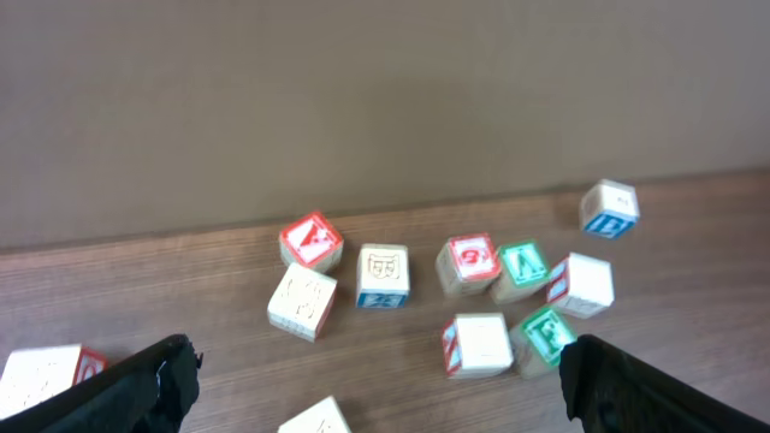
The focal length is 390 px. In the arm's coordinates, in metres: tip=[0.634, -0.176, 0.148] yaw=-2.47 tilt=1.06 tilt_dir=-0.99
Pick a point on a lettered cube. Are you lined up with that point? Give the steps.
Lettered cube: pixel (608, 203)
Going straight down, the gripper lands at: (346, 420)
Gap right in the picture ~ 0.193 m
Gap up in the picture ~ 0.152 m
Picture right, in the arm's axes = (cos(yaw), sin(yaw)) = (cos(-2.47), sin(-2.47)) = (-0.783, -0.622)
Picture up, in the arm's axes = (-sin(yaw), cos(yaw)) = (0.622, -0.783)
Move = gap right * picture right + gap up * picture up = 0.193 * (-0.783, -0.622) + 0.152 * (0.622, -0.783) = (-0.057, -0.239) m
New position = tip + move = (0.634, -0.176) + (-0.057, -0.239) = (0.577, -0.415) m
Length of the move = sqrt((-0.057)**2 + (-0.239)**2) = 0.246 m
Lined up (within 0.02 m)? 0.246 >= 0.02, so no
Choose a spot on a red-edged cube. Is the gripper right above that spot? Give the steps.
Red-edged cube: pixel (308, 239)
Going straight down, the gripper lands at: (346, 420)
Gap right in the picture ~ -0.031 m
Gap up in the picture ~ 0.101 m
Picture right, in the arm's axes = (cos(yaw), sin(yaw)) = (cos(-2.47), sin(-2.47)) = (-0.783, -0.622)
Picture up, in the arm's axes = (-sin(yaw), cos(yaw)) = (0.622, -0.783)
Move = gap right * picture right + gap up * picture up = -0.031 * (-0.783, -0.622) + 0.101 * (0.622, -0.783) = (0.087, -0.060) m
New position = tip + move = (0.634, -0.176) + (0.087, -0.060) = (0.721, -0.236) m
Length of the move = sqrt(0.087**2 + (-0.060)**2) = 0.106 m
Lined up (within 0.02 m)? 0.106 >= 0.02, so no
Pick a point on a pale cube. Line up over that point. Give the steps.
Pale cube: pixel (43, 371)
Going straight down, the gripper lands at: (346, 420)
Gap right in the picture ~ -0.146 m
Gap up in the picture ~ 0.017 m
Picture right, in the arm's axes = (cos(yaw), sin(yaw)) = (cos(-2.47), sin(-2.47)) = (-0.783, -0.622)
Picture up, in the arm's axes = (-sin(yaw), cos(yaw)) = (0.622, -0.783)
Move = gap right * picture right + gap up * picture up = -0.146 * (-0.783, -0.622) + 0.017 * (0.622, -0.783) = (0.125, 0.078) m
New position = tip + move = (0.634, -0.176) + (0.125, 0.078) = (0.759, -0.098) m
Length of the move = sqrt(0.125**2 + 0.078**2) = 0.147 m
Already lined up (within 0.02 m)? 0.147 >= 0.02, so no
